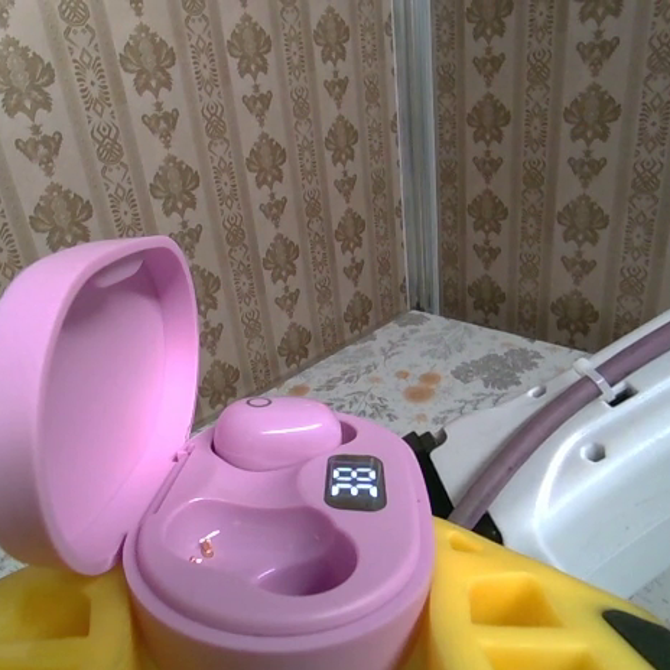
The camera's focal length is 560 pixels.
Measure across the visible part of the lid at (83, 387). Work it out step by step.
Physical size ~ 3.9 cm
Edge pixels: (83, 244), (83, 573)
Apparent size = 573 - 244 = 329 px
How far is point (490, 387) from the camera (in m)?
0.71
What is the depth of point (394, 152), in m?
0.89
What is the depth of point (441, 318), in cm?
91.5
